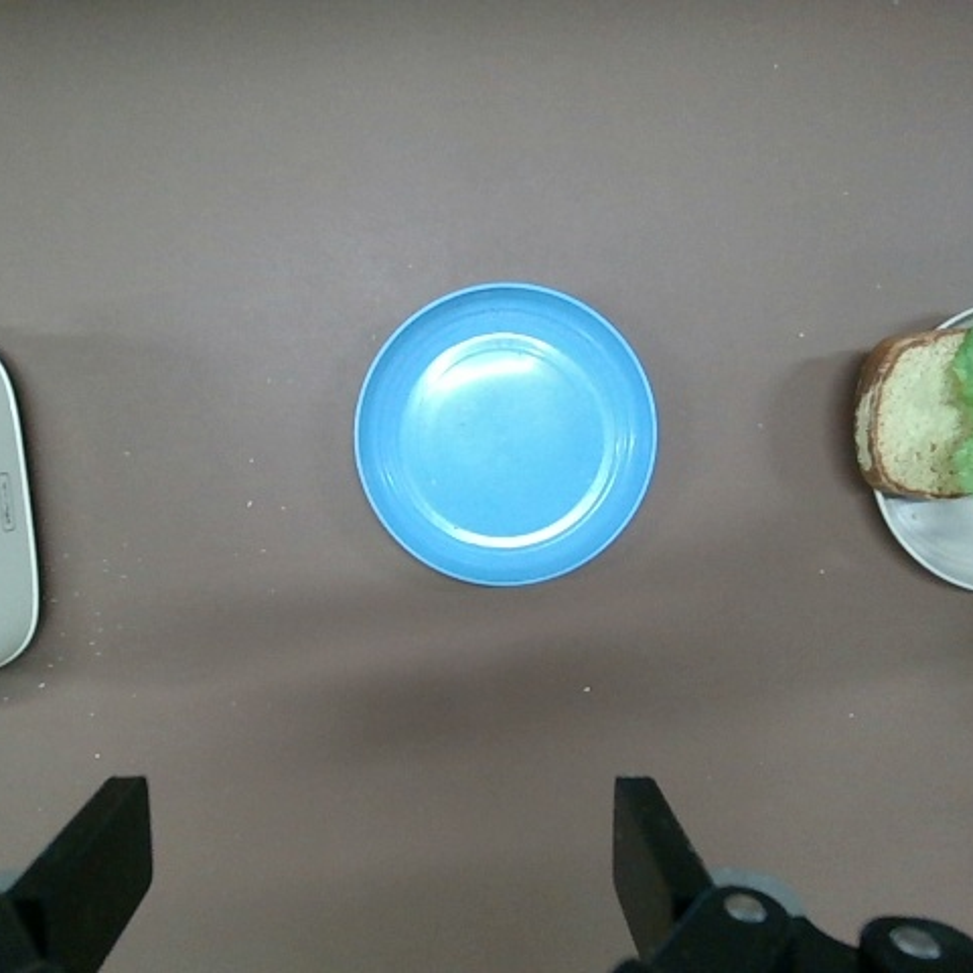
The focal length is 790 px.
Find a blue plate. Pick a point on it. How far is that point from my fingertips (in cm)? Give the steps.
Where the fingertips would meet: pixel (385, 792), depth ≈ 16.4 cm
Blue plate: pixel (505, 414), depth ≈ 52.8 cm
Ahead = object depth − fingertip depth = 52.8 − 16.4 = 36.4 cm
Right of the fingertips ≈ 5.8 cm
Down from the fingertips ≈ -11.6 cm
Distance = √(ahead² + right² + down²) = √(36.4² + 5.8² + (-11.6)²) = 38.6 cm
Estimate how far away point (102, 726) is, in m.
0.560
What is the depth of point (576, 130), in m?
0.520
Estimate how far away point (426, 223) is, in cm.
52.6
